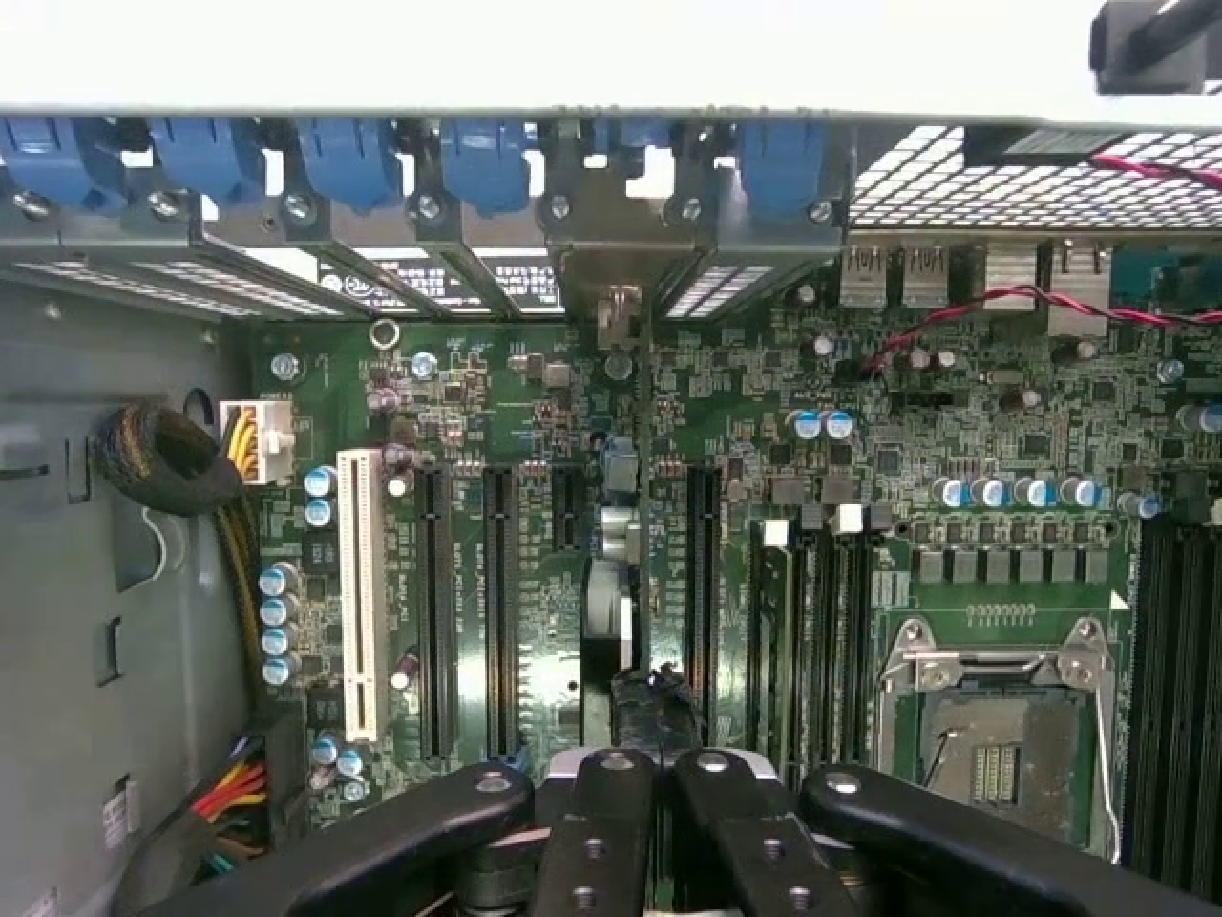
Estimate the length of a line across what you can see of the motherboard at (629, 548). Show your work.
Actual size ~ 27.3 cm
Opposite edges: (261, 535), (1137, 568)
Apparent size = sqrt((1137 - 261)**2 + (568 - 535)**2) = 877 px
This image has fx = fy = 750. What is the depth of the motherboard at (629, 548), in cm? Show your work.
Depth = focal length * actual size / apparent size = 750 * 27.3 / 877 = 23.3 cm
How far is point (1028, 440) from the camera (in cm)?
23.1
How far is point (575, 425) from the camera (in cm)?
22.7
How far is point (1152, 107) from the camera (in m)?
0.08
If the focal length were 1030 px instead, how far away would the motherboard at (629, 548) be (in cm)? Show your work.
Depth = focal length * actual size / apparent size = 1030 * 27.3 / 877 = 32.1 cm
